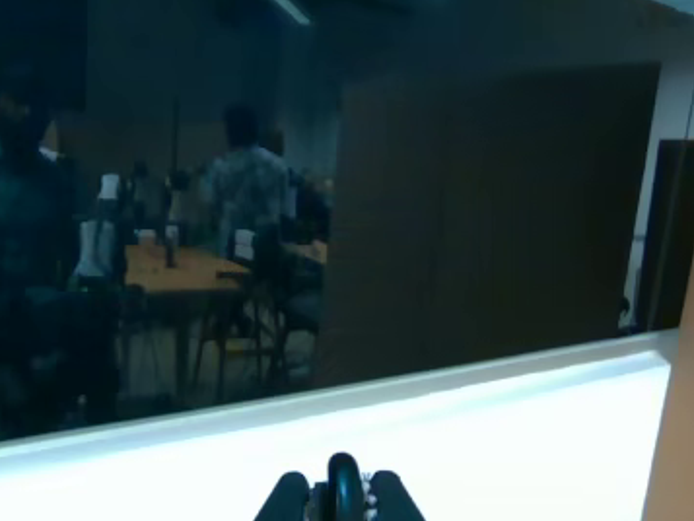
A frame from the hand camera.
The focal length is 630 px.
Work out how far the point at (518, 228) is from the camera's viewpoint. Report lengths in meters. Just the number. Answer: 0.704
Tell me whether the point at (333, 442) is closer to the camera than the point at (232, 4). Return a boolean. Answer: false
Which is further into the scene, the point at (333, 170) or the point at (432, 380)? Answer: point at (432, 380)
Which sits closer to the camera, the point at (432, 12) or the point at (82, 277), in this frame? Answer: point at (82, 277)
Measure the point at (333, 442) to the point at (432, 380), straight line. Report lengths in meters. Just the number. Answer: 0.146
